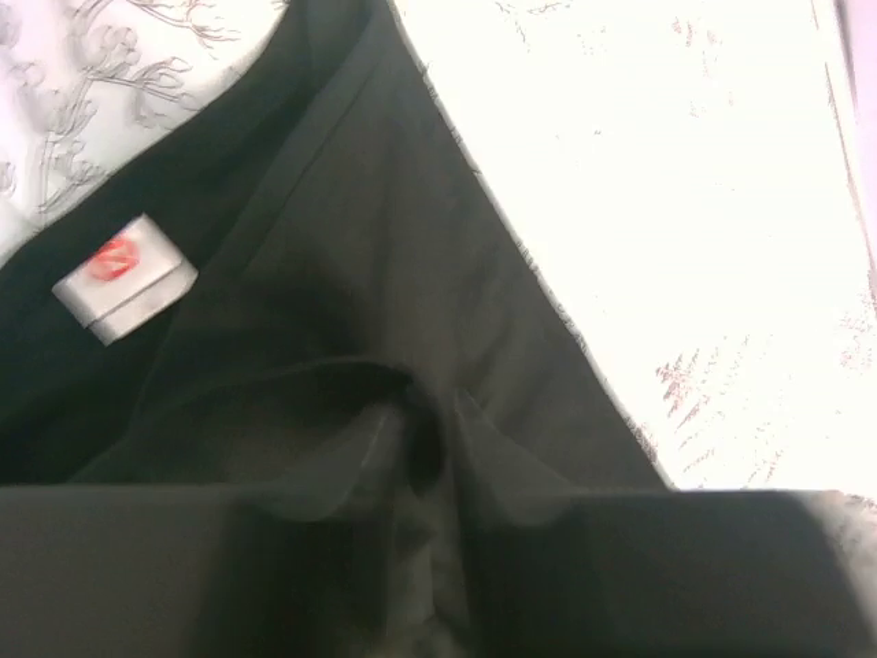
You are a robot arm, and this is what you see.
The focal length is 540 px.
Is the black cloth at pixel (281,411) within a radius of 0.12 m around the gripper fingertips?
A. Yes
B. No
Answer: A
